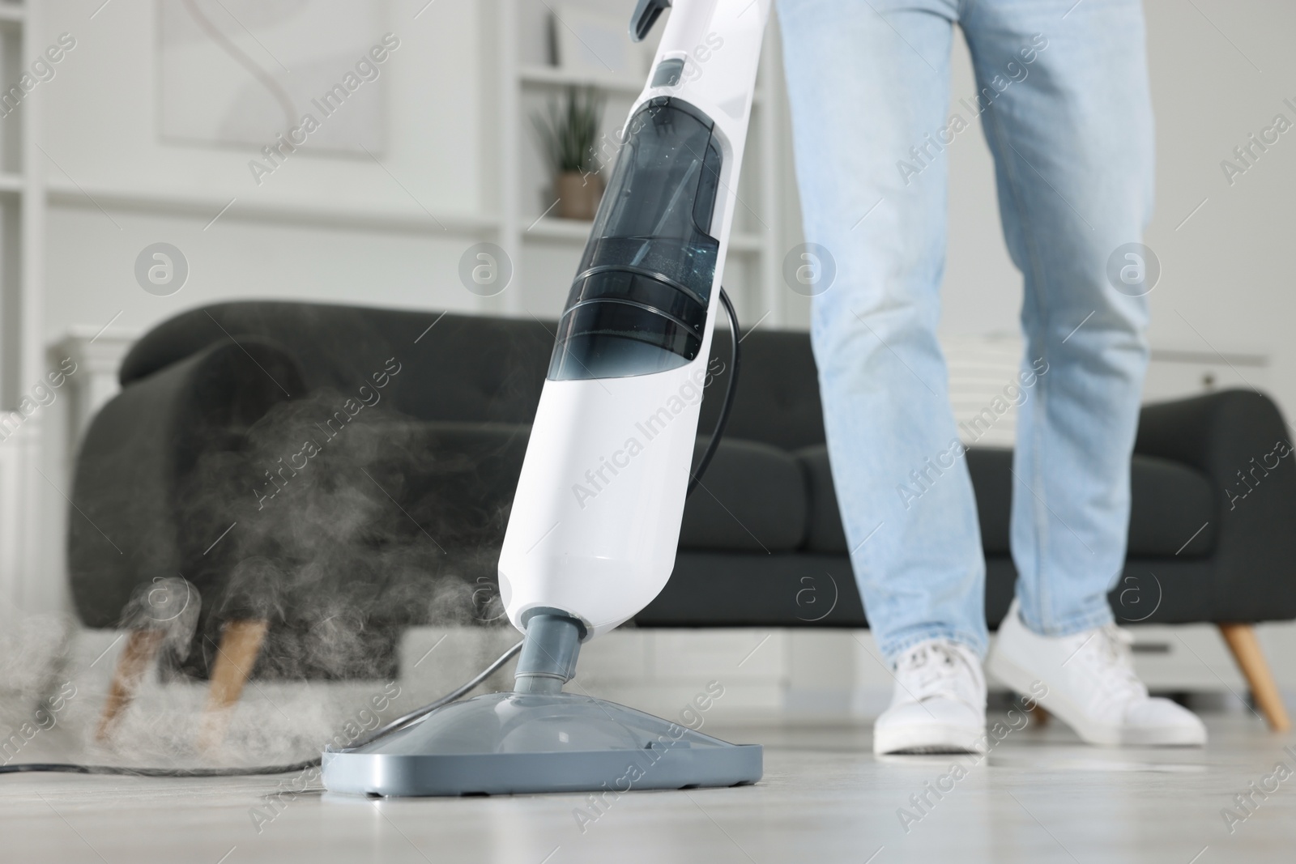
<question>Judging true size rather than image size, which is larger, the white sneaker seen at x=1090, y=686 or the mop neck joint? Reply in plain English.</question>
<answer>my pick is the white sneaker</answer>
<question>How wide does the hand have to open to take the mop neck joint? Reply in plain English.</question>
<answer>My estimate is 0.05 metres.</answer>
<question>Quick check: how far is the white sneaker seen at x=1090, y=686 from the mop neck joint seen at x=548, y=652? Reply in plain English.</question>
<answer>Around 0.89 metres, point to point.</answer>
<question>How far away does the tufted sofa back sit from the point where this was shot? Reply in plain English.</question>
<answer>Depth: 3.30 metres.</answer>
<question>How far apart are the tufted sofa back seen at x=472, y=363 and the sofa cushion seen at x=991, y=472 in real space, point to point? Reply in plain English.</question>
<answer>~0.89 metres</answer>
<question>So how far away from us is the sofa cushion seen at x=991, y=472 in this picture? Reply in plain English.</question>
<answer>That's 3.14 metres.</answer>
